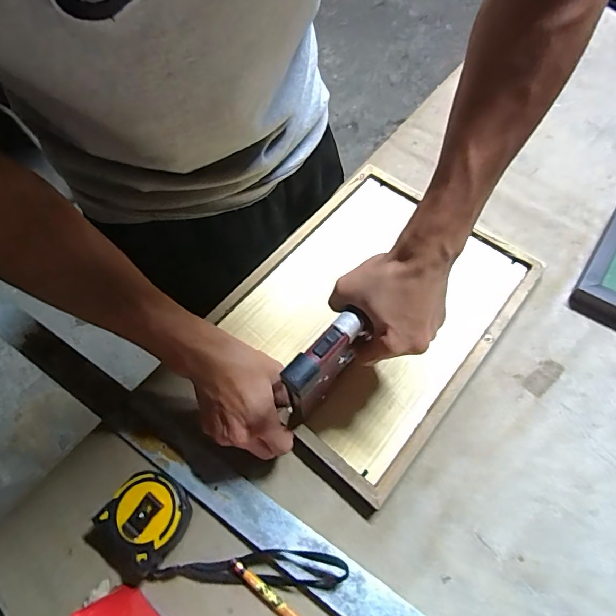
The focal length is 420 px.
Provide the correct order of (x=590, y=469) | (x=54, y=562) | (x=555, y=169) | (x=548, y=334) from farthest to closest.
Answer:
(x=555, y=169)
(x=548, y=334)
(x=590, y=469)
(x=54, y=562)

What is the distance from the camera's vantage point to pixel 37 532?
0.387 m

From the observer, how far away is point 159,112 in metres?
0.272

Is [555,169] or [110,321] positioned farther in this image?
[555,169]

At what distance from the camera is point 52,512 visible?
396 mm

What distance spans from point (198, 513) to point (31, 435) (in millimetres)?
1010

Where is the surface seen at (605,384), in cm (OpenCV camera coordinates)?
(30.8, 7.8, 45.3)

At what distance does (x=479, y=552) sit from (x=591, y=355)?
240mm

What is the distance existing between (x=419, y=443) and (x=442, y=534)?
7.9 centimetres

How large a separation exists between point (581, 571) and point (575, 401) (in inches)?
5.94

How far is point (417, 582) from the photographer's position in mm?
378

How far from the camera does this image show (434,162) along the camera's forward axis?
62.2 centimetres

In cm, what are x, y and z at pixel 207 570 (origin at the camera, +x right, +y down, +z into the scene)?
(-8.9, 22.8, 37.9)

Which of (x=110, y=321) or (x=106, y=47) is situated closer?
(x=106, y=47)

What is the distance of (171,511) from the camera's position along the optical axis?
1.224 ft

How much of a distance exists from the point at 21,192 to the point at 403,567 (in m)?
0.430

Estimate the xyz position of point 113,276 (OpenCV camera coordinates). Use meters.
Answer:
(-0.151, -0.025, 0.324)

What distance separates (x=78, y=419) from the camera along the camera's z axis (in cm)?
114.8

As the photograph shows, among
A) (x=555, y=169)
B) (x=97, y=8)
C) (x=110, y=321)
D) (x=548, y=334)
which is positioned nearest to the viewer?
(x=97, y=8)

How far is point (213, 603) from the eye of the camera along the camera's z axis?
37.0 centimetres

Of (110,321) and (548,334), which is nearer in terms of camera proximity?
(110,321)

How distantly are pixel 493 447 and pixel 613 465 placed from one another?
109mm

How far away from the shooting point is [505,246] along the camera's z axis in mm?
515
